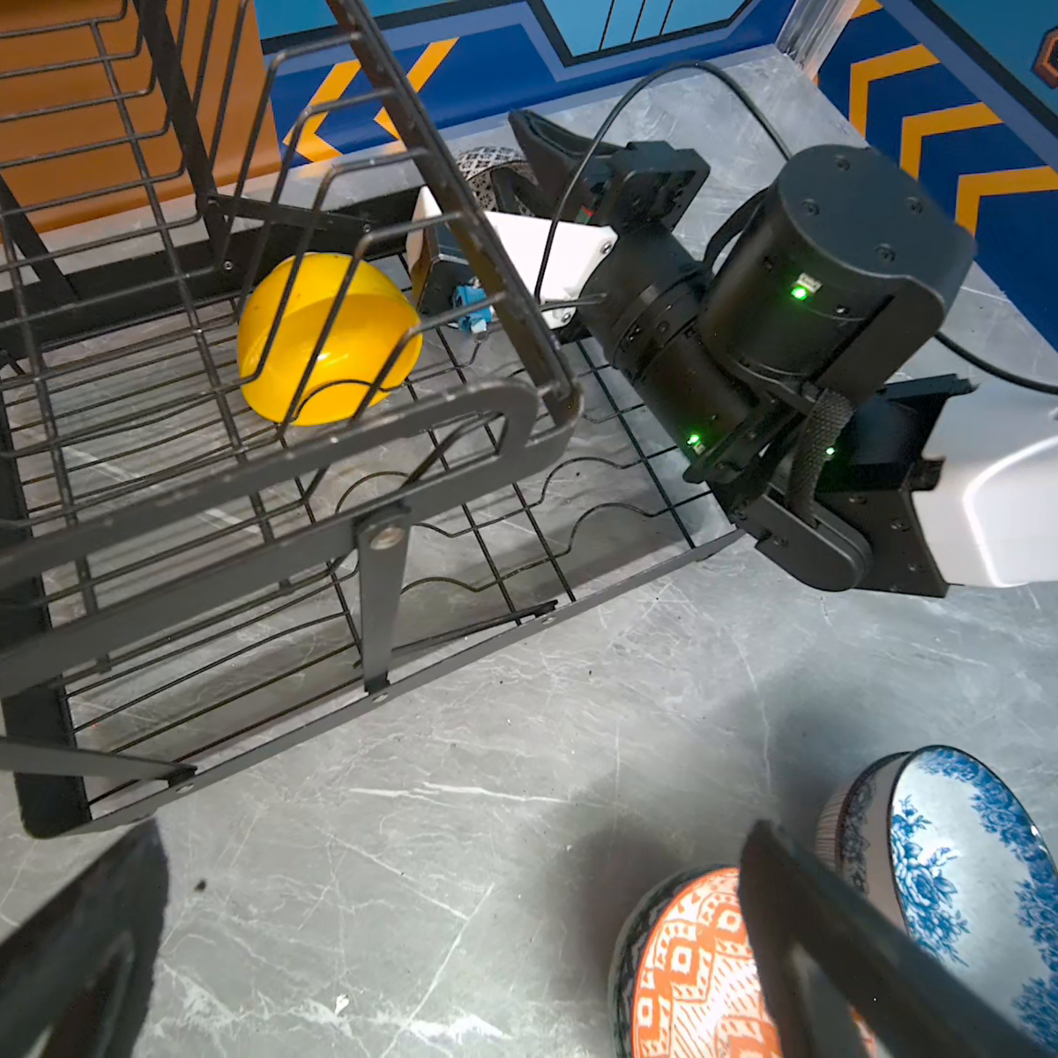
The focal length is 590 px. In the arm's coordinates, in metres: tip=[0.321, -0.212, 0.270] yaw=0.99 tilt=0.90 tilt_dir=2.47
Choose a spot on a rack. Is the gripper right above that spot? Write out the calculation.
Rack: pixel (100, 465)
Where the gripper would land: (401, 823)
Error right in the picture ≈ -0.197 m
Error up in the picture ≈ 0.194 m
Picture right, in the arm's axes = (cos(yaw), sin(yaw)) = (cos(0.99), sin(0.99)) = (0.549, 0.836)
Picture up, in the arm's axes = (-sin(yaw), cos(yaw)) = (-0.836, 0.549)
Move = error right × picture right + error up × picture up = -0.197 × (0.549, 0.836) + 0.194 × (-0.836, 0.549) = (-0.270, -0.058) m
Goal = tip + move = (0.321, -0.212) + (-0.270, -0.058) = (0.051, -0.270) m
Length of the move = √((-0.270)² + (-0.058)²) = 0.276 m
Lined up (within 0.02 m)? 0.276 ≥ 0.02, so no
